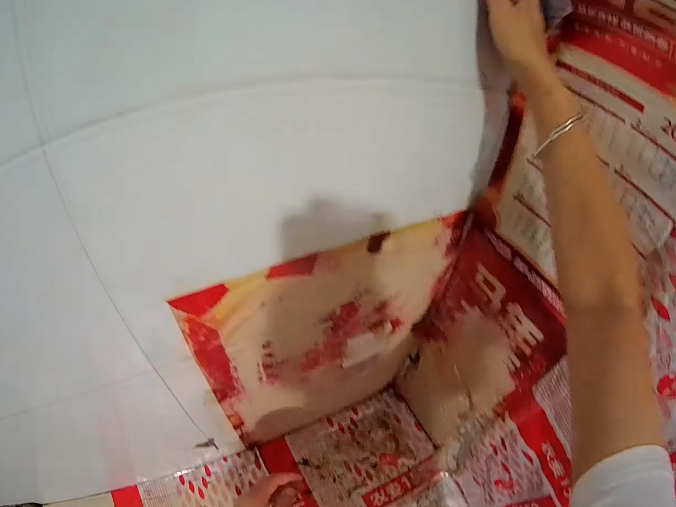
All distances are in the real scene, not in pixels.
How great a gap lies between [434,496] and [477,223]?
627mm

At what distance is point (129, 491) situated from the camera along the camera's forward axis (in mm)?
538

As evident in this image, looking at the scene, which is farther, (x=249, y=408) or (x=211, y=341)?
(x=249, y=408)

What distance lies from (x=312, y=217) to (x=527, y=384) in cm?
39.8

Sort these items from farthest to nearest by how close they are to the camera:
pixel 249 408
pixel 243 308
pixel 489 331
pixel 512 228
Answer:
1. pixel 249 408
2. pixel 489 331
3. pixel 512 228
4. pixel 243 308

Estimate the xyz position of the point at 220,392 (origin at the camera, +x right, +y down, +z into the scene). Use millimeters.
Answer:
(-175, 207, 454)

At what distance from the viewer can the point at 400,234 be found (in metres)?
0.419

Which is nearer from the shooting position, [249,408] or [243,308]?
[243,308]

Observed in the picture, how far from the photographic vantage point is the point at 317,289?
1.340ft

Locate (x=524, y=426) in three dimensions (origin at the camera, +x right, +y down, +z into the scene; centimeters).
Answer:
(29.9, 25.8, 41.9)

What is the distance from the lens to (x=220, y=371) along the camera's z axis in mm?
417

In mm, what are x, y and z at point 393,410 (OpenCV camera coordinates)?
(147, 393, 782)

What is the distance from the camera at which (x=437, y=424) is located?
0.688m

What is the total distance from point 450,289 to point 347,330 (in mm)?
199

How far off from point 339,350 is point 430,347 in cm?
22.1

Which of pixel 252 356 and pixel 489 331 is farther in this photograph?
pixel 489 331

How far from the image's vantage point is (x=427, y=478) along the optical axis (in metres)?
0.653

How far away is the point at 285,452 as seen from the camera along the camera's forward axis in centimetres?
68.0

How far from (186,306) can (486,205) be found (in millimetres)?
402

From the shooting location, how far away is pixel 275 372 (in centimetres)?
49.0

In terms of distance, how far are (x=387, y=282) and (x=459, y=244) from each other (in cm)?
13.4

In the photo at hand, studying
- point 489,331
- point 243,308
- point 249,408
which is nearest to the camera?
point 243,308

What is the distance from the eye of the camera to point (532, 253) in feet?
1.267
